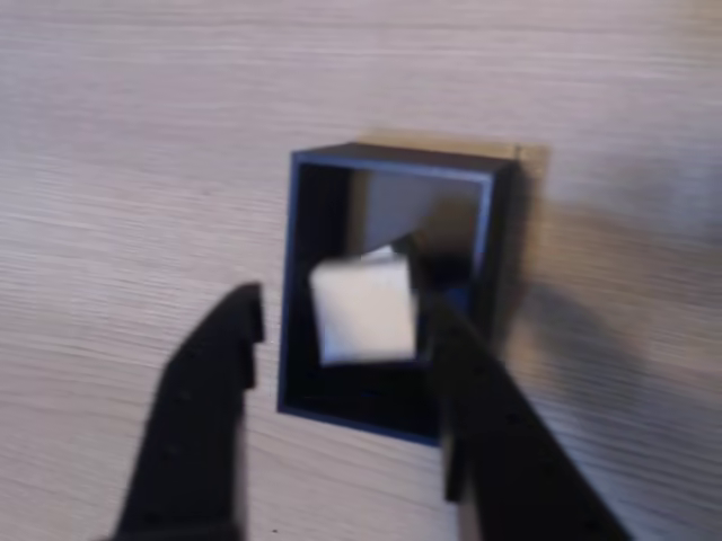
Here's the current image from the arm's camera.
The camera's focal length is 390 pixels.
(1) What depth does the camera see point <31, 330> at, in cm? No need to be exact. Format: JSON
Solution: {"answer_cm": 22}
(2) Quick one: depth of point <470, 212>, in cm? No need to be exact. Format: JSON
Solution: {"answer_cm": 16}
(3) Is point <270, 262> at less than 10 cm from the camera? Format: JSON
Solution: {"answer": false}
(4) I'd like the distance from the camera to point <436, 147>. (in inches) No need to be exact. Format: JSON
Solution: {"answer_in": 6}
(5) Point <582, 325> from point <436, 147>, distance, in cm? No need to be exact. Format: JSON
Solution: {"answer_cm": 9}
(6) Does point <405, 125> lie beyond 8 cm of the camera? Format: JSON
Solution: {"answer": true}
